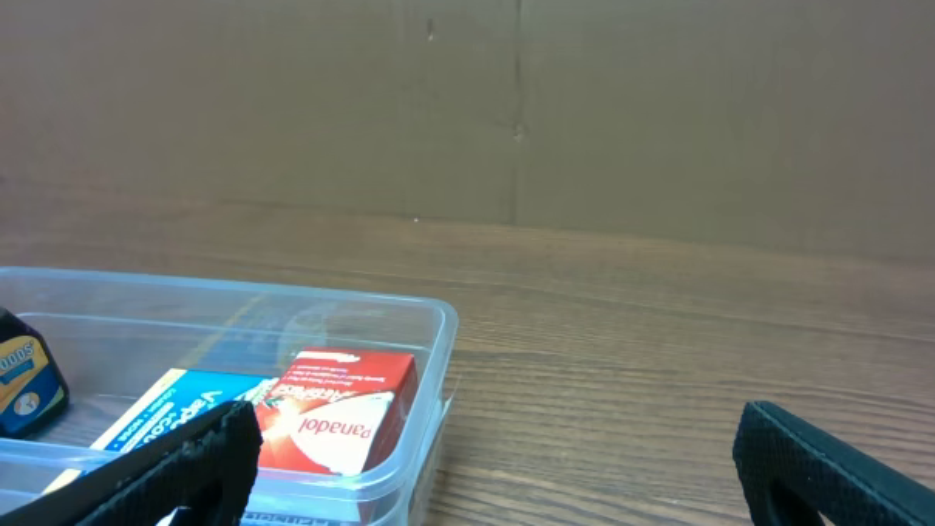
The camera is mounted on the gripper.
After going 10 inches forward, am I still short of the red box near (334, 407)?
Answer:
Nope.
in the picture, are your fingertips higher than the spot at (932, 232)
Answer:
Nope.
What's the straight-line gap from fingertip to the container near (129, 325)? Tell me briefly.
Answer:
About 13.2 inches straight-line.
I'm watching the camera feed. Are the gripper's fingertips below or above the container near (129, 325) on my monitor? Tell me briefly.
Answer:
The gripper's fingertips appear below the container near (129, 325) in the picture.
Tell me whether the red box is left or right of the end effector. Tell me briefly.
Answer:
From what I can see, left.
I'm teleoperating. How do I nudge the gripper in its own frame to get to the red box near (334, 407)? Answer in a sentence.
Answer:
Measured from the fingertips in the tool frame, the red box near (334, 407) lies 3.1 inches to the left, 4.3 inches down and 4.9 inches forward.
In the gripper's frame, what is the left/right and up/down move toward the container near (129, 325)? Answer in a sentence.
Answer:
Go 9.5 inches to the left and 4.5 inches down.
